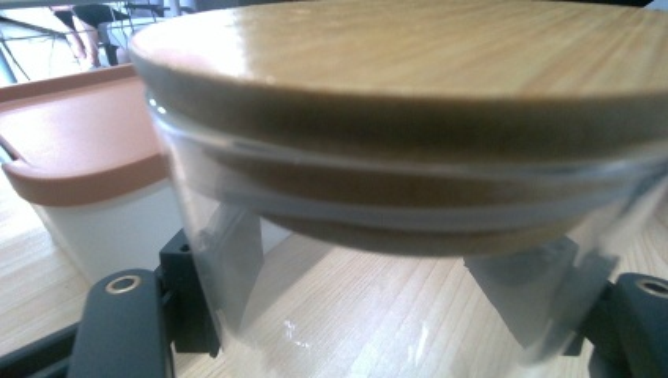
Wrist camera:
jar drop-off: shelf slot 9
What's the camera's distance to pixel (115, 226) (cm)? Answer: I'd estimate 14.8 centimetres.
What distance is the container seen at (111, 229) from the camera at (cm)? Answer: Looks like 14.7 centimetres.
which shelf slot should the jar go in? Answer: The jar should go in shelf slot 9.
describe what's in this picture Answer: A gripper is around a clear jar with a wooden lid on a light wood surface, with a white container with a pinkish-brown lid to the left.
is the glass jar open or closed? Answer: The jar is closed.
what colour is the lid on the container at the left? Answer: Pinkish brown
